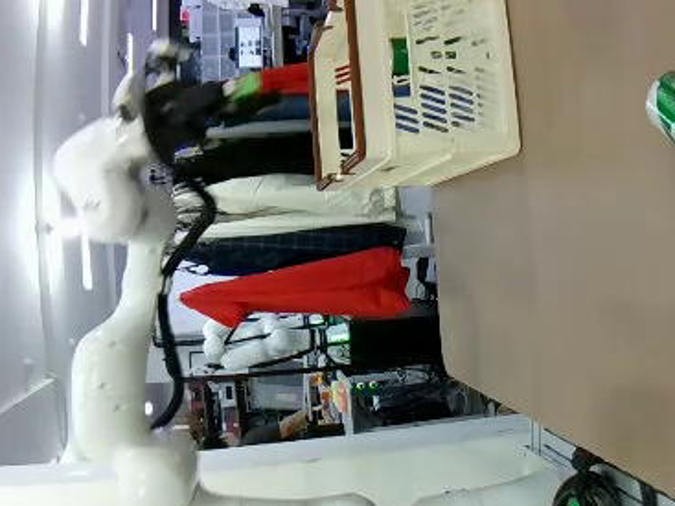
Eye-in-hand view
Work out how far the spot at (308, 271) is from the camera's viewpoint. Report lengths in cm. 205.5
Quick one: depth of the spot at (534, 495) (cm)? 96.6
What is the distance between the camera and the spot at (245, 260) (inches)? 81.8
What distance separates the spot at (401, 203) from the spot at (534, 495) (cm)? 137.1
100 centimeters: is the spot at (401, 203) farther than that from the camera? Yes.
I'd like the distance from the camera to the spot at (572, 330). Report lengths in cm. 69.6
